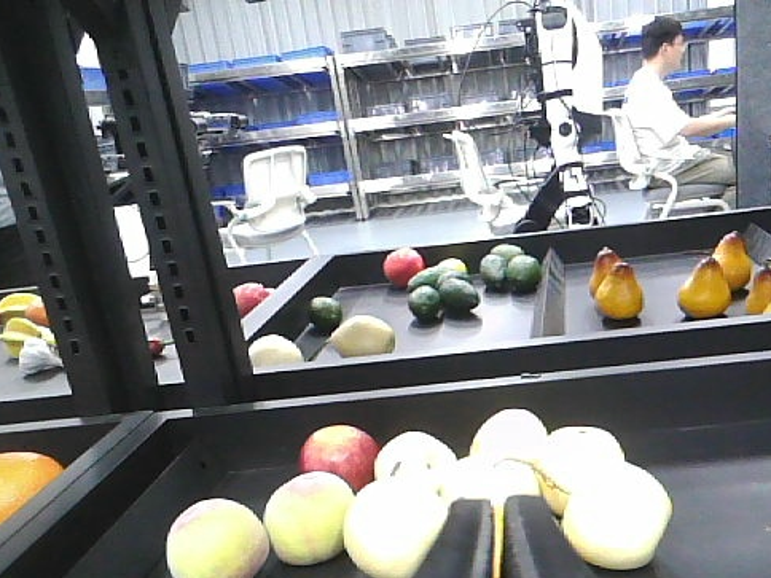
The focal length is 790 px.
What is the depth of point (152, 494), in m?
0.762
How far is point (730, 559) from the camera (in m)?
0.609
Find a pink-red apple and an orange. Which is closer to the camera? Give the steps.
Pink-red apple: at (405, 261), depth ≈ 154.5 cm
Orange: at (15, 473), depth ≈ 73.6 cm
Compare the depths: 73.6 < 154.5
Closer to the camera: orange
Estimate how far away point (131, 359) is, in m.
0.919
